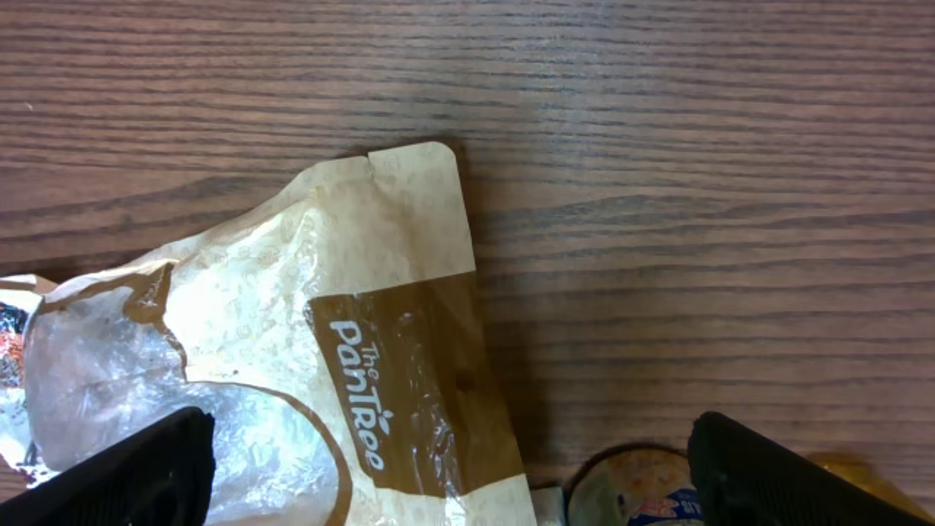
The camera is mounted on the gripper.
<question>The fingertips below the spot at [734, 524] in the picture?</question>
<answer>no</answer>
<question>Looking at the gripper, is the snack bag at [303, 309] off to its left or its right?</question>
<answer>left</answer>
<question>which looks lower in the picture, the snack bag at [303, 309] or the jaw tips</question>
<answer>the jaw tips</answer>
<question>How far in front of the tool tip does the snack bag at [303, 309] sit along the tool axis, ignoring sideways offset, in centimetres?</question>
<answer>6.4 cm</answer>
